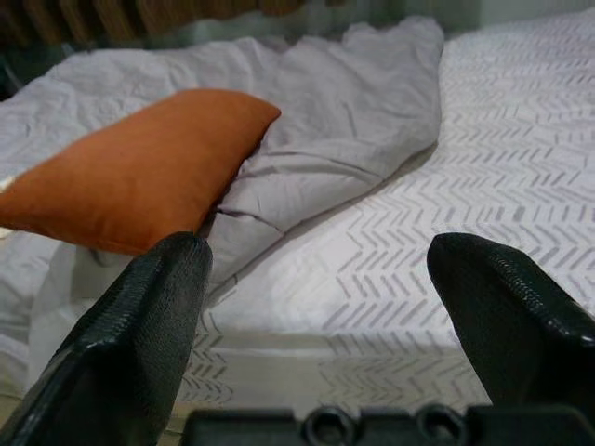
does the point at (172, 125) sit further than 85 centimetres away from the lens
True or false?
false

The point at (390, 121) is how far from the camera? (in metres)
Somewhere near 0.652 metres.

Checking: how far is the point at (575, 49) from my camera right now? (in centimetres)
Roughly 79.8 centimetres.

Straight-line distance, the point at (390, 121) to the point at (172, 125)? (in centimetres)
Close to 36.0 centimetres.

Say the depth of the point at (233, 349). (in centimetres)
45.9 centimetres.

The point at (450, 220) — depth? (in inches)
19.1 inches or so.

